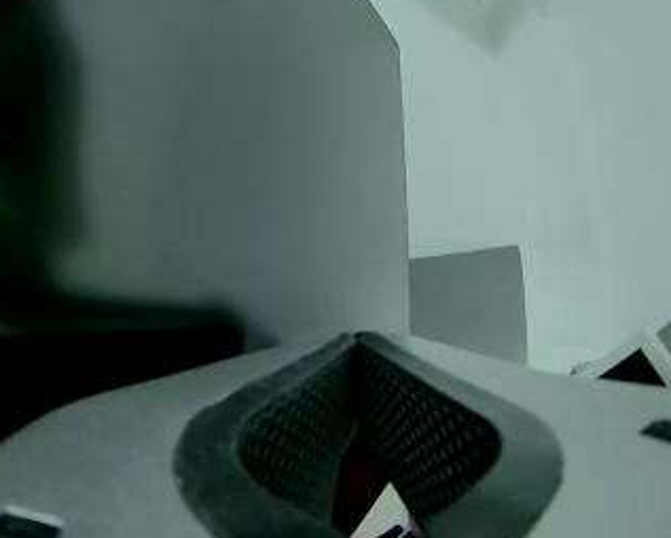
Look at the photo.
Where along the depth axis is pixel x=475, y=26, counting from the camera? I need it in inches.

About 25.9 inches

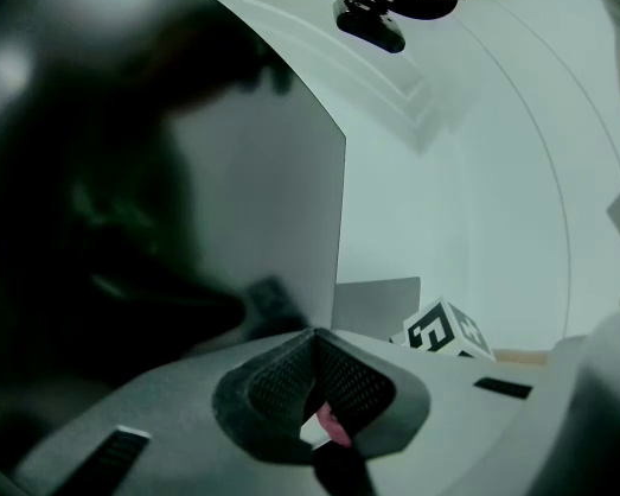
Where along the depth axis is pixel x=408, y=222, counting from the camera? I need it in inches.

About 22.0 inches

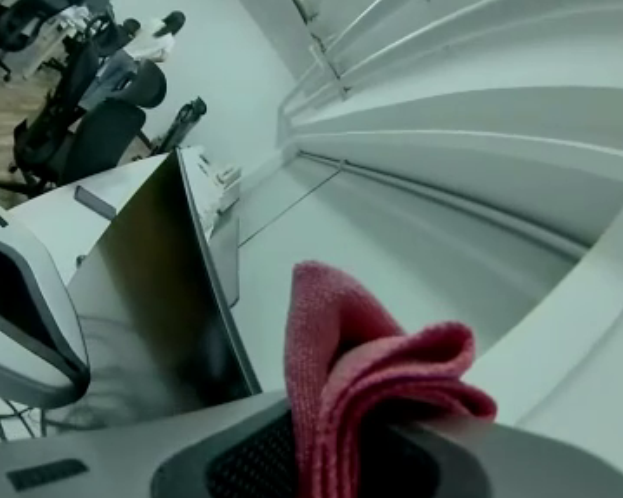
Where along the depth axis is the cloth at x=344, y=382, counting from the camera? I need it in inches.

About 3.1 inches

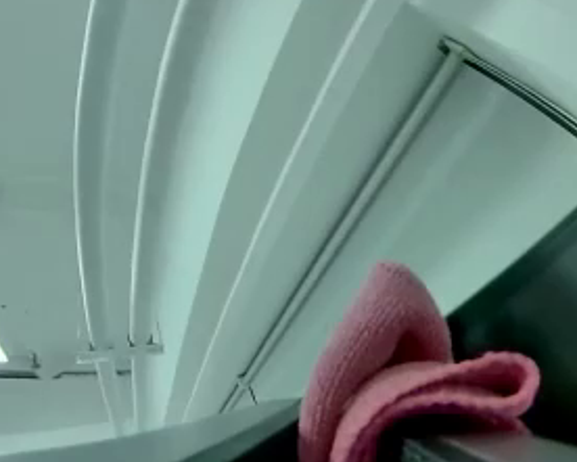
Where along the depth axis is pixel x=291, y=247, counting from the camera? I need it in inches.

About 39.2 inches

